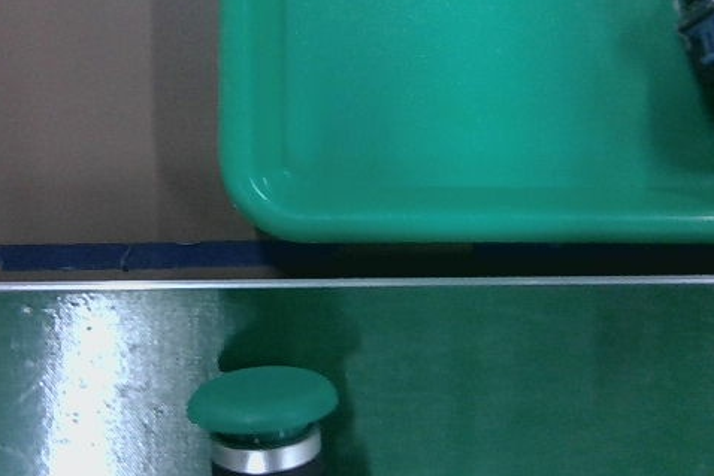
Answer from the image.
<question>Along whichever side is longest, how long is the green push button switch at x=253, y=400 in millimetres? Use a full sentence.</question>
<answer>The maximum extent of the green push button switch at x=253, y=400 is roughly 39 mm.</answer>
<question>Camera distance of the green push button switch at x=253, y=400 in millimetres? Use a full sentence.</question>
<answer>In this image, the depth of the green push button switch at x=253, y=400 is roughly 181 mm.</answer>
